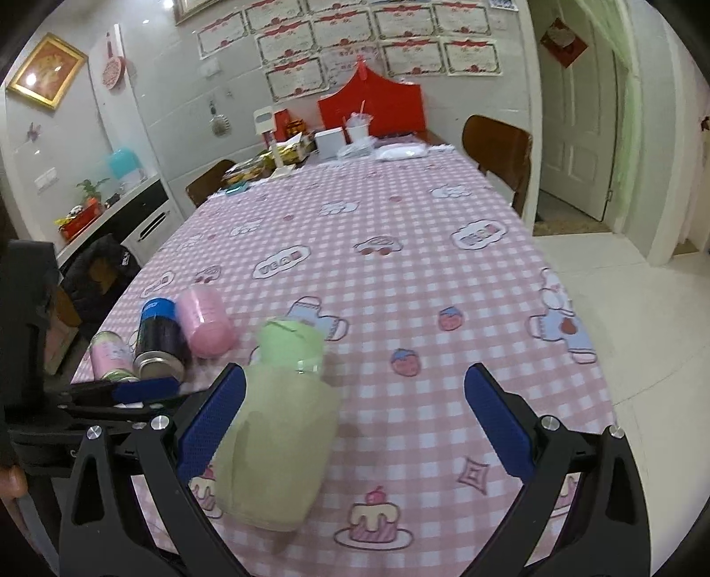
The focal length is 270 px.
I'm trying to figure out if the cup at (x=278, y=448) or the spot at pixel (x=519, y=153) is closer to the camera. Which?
The cup at (x=278, y=448)
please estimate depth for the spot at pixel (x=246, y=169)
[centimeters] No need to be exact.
89 centimeters
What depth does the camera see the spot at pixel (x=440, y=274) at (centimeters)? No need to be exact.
32 centimeters
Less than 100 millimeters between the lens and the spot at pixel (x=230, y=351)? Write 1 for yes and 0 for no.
0
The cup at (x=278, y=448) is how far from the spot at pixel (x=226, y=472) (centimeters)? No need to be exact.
4 centimeters
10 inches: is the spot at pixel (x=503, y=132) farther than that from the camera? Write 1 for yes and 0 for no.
1
